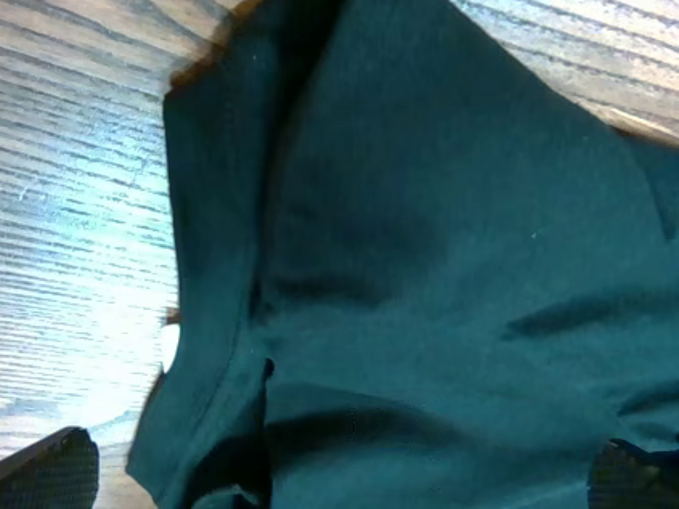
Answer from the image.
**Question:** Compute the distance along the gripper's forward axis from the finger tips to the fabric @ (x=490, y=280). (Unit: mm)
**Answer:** Approximately 75 mm.

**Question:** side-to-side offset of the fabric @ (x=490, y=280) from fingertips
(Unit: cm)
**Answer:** Right by 5 cm.

